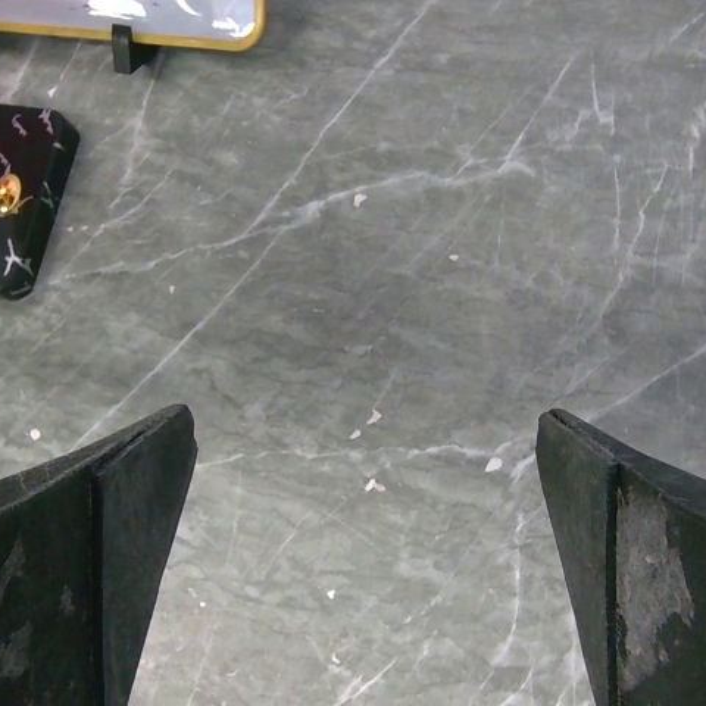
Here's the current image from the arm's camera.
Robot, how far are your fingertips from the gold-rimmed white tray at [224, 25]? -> approx 36cm
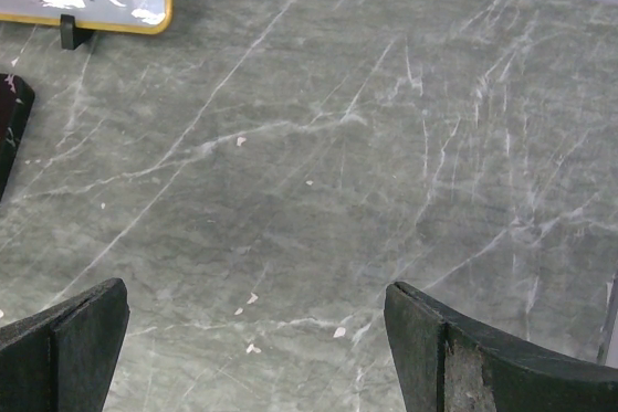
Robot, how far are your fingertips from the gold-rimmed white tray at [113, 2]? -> approx 38cm
